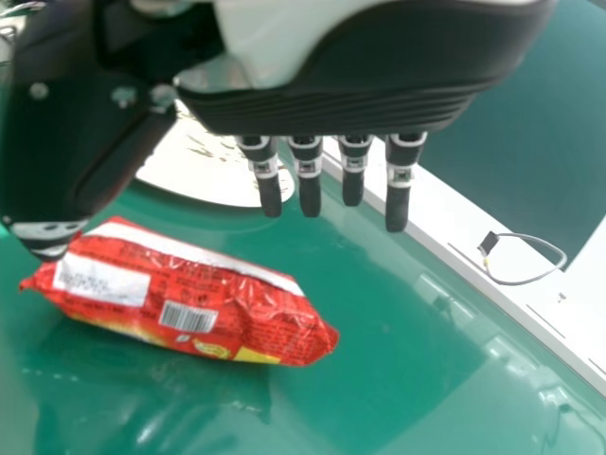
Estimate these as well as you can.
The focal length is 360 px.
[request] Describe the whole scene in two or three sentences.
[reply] A black and white robotic hand with dark fingertips reaches in from the top of the view. Below it, a shiny red packet with a barcode lies on a glossy green surface, with a pale round object behind it. On the right, a short thin cable sticks out near a white ledge.
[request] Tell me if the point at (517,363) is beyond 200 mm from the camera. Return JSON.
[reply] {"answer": true}
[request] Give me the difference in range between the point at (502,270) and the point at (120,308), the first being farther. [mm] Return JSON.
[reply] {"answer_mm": 288}
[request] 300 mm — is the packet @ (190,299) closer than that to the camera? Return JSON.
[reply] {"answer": true}
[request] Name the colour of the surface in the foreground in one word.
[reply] Green
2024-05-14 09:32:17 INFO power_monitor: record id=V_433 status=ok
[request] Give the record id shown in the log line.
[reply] V_433
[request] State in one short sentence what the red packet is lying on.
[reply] The red packet is lying on a shiny green surface.
